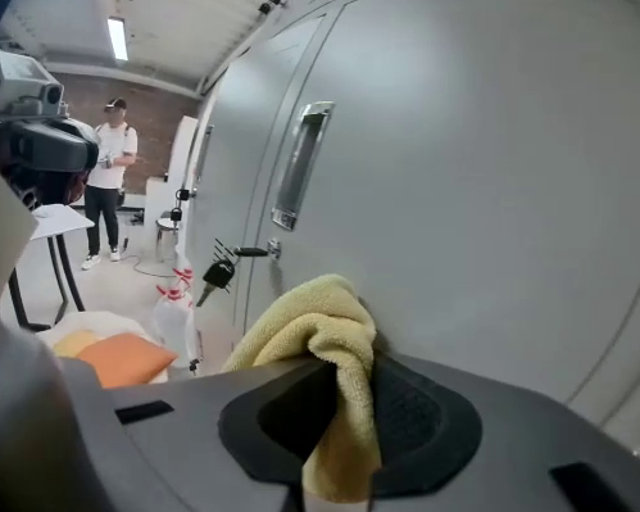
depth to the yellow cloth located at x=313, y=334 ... 9 cm
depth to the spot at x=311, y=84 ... 15 cm
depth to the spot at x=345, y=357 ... 9 cm
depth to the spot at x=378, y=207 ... 10 cm
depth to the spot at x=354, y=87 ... 11 cm
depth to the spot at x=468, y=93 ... 6 cm
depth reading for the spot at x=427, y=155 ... 8 cm
